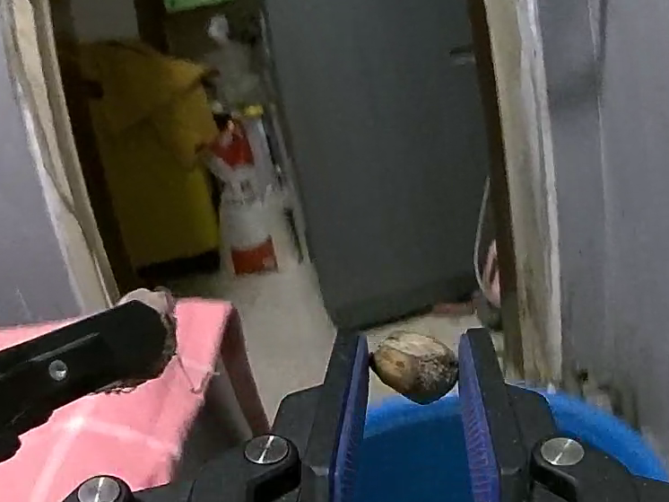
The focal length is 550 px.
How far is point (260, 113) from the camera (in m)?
1.716
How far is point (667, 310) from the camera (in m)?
0.724
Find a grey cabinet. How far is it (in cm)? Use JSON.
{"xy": [384, 125], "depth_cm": 114.7}
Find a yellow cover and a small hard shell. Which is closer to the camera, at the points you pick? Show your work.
Yellow cover: pixel (151, 143), depth ≈ 156.5 cm
Small hard shell: pixel (415, 365), depth ≈ 12.3 cm
Compare the depths: 12.3 < 156.5
Answer: small hard shell
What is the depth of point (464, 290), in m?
1.307
